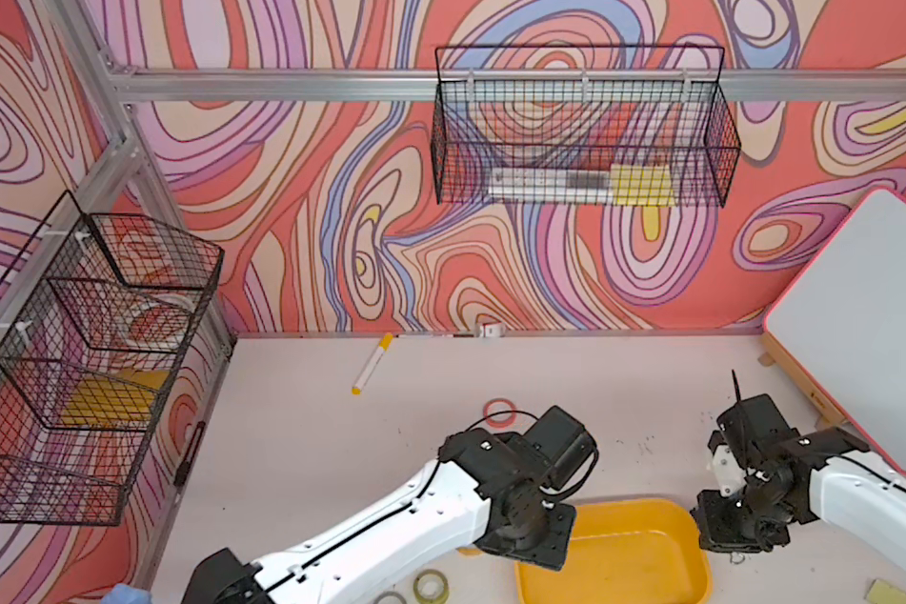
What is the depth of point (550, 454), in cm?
64.2
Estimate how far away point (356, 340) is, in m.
1.25
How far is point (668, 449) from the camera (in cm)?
107.6
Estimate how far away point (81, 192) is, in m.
0.87
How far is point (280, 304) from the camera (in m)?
1.21
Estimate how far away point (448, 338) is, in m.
1.24
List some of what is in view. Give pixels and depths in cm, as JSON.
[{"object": "yellow block in left basket", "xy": [107, 396], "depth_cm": 72.4}, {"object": "items in back basket", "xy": [511, 183], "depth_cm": 83.3}]
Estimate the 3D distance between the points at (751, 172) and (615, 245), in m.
0.23
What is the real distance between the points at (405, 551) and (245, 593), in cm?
11.0
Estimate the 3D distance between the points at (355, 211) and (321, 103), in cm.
17.1
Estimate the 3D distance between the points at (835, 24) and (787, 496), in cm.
62.1
